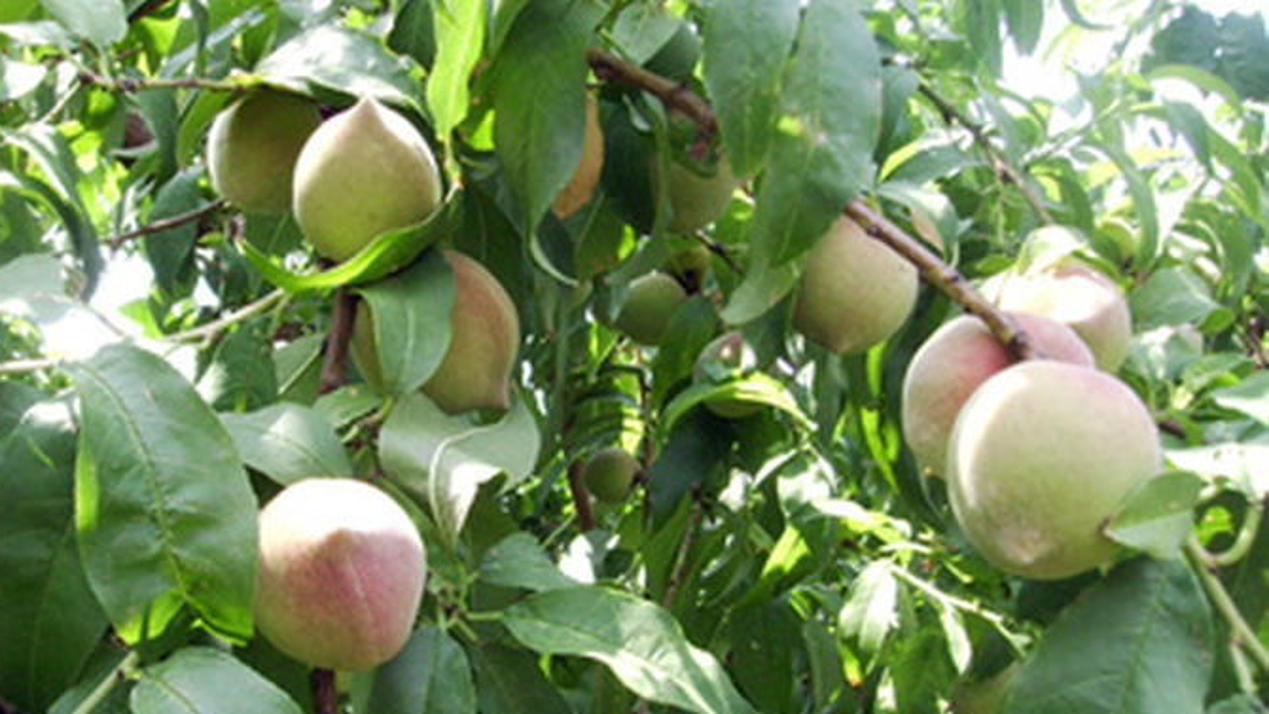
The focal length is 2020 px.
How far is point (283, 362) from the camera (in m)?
0.745
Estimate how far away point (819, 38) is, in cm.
58.1
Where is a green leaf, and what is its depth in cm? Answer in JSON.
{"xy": [813, 142], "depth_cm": 57.6}
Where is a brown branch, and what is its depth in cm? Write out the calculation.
Position in the image: (853, 209)
Opposite edges: (588, 50), (1035, 353)
Size in pixels = √((1035 − 588)² + (353 − 50)²) = 540 px
Actual size ≈ 17.2 cm
Distance = focal length × actual size ÷ size in pixels = 2020 × 17.2 ÷ 540 = 64.3 cm
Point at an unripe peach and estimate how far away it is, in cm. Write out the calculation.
Position in the image: (1048, 466)
Opposite edges: (995, 563), (1099, 372)
Size in pixels = √((1099 − 995)² + (563 − 372)²) = 217 px
Actual size ≈ 5.9 cm
Distance = focal length × actual size ÷ size in pixels = 2020 × 5.9 ÷ 217 = 54.9 cm
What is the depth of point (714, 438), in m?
0.873
